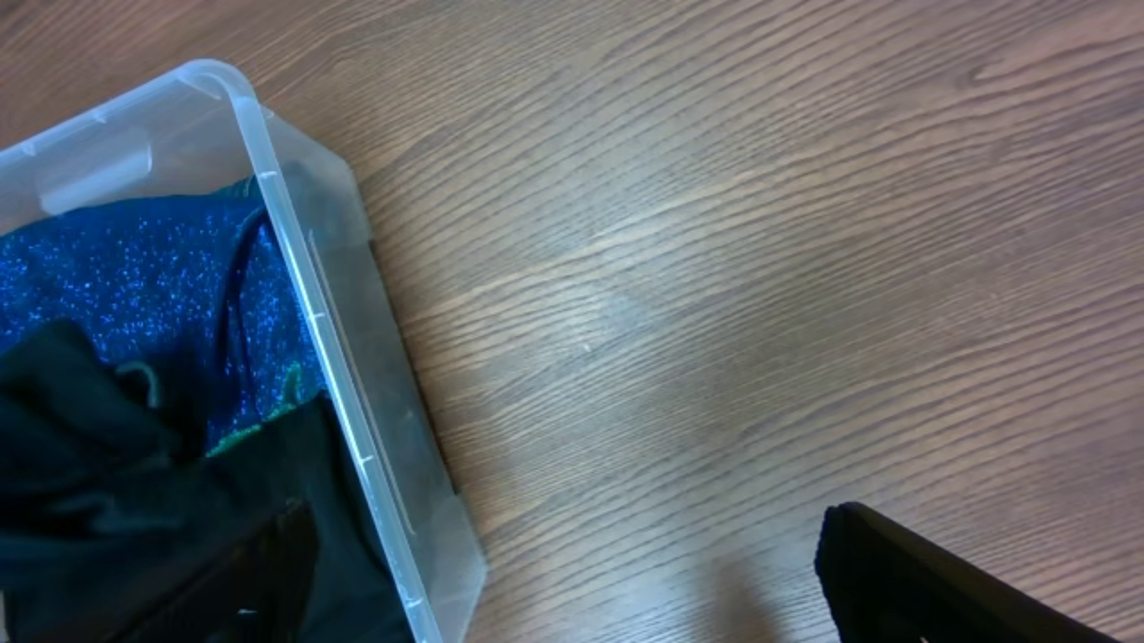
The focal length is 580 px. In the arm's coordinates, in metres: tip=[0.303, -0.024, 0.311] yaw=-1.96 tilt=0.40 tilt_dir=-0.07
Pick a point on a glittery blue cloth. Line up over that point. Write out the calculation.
Glittery blue cloth: pixel (156, 268)
Where the gripper would land: (629, 344)
Offset right in the image ≈ -0.273 m
Offset up in the image ≈ 0.051 m
Image right, in the arm's axes = (cos(yaw), sin(yaw)) = (cos(-1.96), sin(-1.96)) = (-0.379, -0.925)
Image up, in the arm's axes = (-sin(yaw), cos(yaw)) = (0.925, -0.379)
Move = offset right × image right + offset up × image up = -0.273 × (-0.379, -0.925) + 0.051 × (0.925, -0.379) = (0.151, 0.233) m
New position = tip + move = (0.303, -0.024) + (0.151, 0.233) = (0.454, 0.209) m
Distance to move = √(0.151² + 0.233²) = 0.278 m
Lined up to begin with (within 0.02 m)? 0.278 ≥ 0.02, so no
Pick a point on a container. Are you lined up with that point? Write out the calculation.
Container: pixel (185, 134)
Where the gripper would land: (629, 344)
Offset right in the image ≈ -0.272 m
Offset up in the image ≈ 0.135 m
Image right, in the arm's axes = (cos(yaw), sin(yaw)) = (cos(-1.96), sin(-1.96)) = (-0.379, -0.925)
Image up, in the arm's axes = (-sin(yaw), cos(yaw)) = (0.925, -0.379)
Move = offset right × image right + offset up × image up = -0.272 × (-0.379, -0.925) + 0.135 × (0.925, -0.379) = (0.228, 0.200) m
New position = tip + move = (0.303, -0.024) + (0.228, 0.200) = (0.531, 0.176) m
Distance to move = √(0.228² + 0.200²) = 0.303 m
Lined up (within 0.02 m)? 0.303 ≥ 0.02, so no
